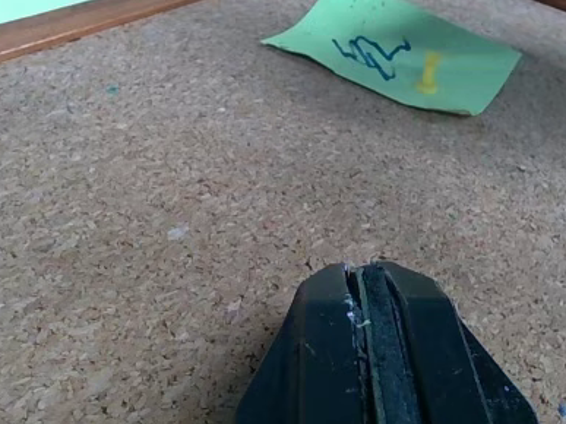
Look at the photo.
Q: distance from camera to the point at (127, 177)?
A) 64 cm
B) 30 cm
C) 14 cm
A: C
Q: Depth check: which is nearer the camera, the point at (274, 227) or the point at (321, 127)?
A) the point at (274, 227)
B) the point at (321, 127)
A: A
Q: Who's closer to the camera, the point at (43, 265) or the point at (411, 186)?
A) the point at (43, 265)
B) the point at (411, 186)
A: A
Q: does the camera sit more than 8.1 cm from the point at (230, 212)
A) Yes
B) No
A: A
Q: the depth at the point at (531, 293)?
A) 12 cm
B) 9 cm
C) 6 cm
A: A
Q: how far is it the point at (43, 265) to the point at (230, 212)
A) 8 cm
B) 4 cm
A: B
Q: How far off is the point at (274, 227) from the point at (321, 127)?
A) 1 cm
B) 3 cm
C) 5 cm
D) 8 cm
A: C
